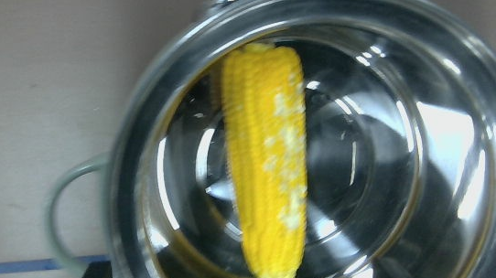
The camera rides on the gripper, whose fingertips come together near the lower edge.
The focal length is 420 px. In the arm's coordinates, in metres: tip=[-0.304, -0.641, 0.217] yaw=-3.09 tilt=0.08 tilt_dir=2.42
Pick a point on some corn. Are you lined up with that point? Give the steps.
Corn: at (263, 95)
Where the gripper would land: (209, 158)
Offset right in the picture ~ 0.031 m
Offset up in the picture ~ 0.053 m
Picture right, in the arm's axes = (cos(yaw), sin(yaw)) = (cos(-3.09), sin(-3.09)) = (-0.999, -0.052)
Picture up, in the arm's axes = (-sin(yaw), cos(yaw)) = (0.052, -0.999)
Move = offset right * picture right + offset up * picture up = 0.031 * (-0.999, -0.052) + 0.053 * (0.052, -0.999) = (-0.028, -0.055) m
Goal = tip + move = (-0.304, -0.641) + (-0.028, -0.055) = (-0.332, -0.696) m
Length of the move = sqrt((-0.028)**2 + (-0.055)**2) = 0.062 m
Lined up (within 0.02 m)? 0.062 >= 0.02, so no
